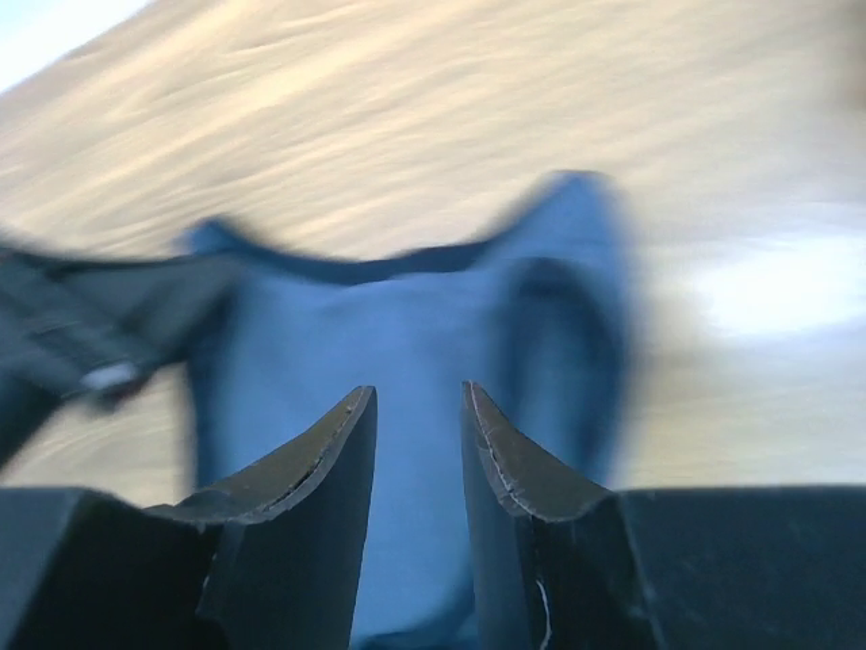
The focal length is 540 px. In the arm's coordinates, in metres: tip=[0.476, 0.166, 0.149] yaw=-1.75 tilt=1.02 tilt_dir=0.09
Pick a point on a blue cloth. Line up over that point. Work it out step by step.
Blue cloth: at (516, 312)
Spot straight below the gripper: (524, 387)
Error right in the image ≈ -0.002 m
Error up in the image ≈ 0.036 m
Image right, in the arm's axes = (cos(yaw), sin(yaw)) = (cos(-1.75), sin(-1.75)) = (-0.178, -0.984)
Image up, in the arm's axes = (-sin(yaw), cos(yaw)) = (0.984, -0.178)
Move = error right · image right + error up · image up = -0.002 · (-0.178, -0.984) + 0.036 · (0.984, -0.178) = (0.036, -0.004) m
Goal = tip + move = (0.476, 0.166) + (0.036, -0.004) = (0.512, 0.162) m
Length of the move = √(0.036² + (-0.004)²) = 0.036 m
Lined up before the move (within 0.02 m)? 0.036 ≥ 0.02, so no
